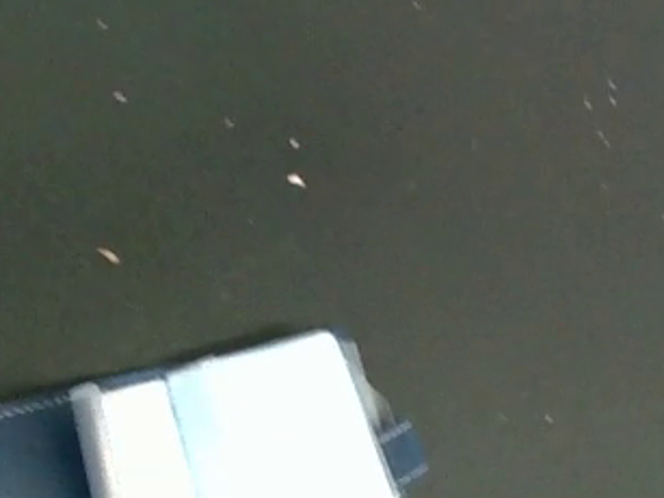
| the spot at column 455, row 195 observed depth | 41 centimetres |
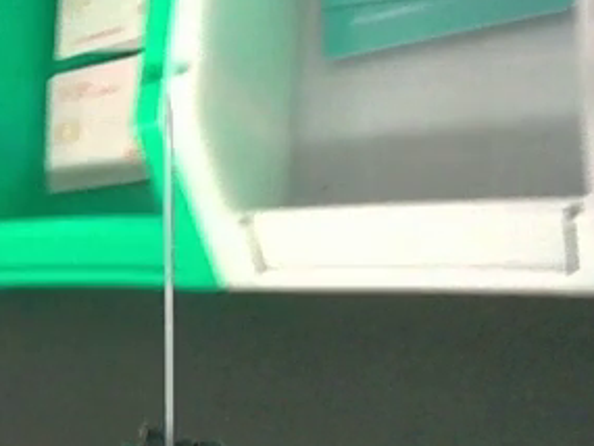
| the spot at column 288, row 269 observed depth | 26 centimetres |
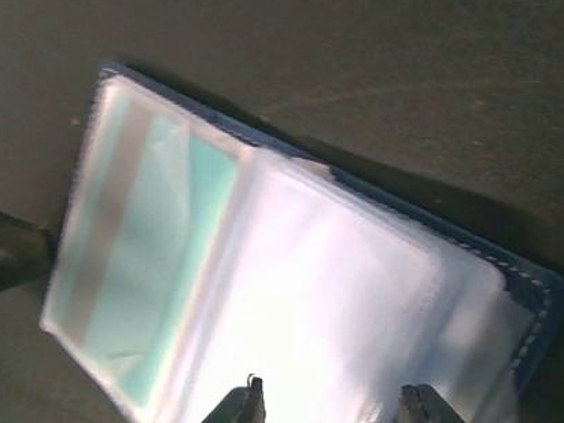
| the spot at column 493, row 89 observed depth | 11 centimetres |
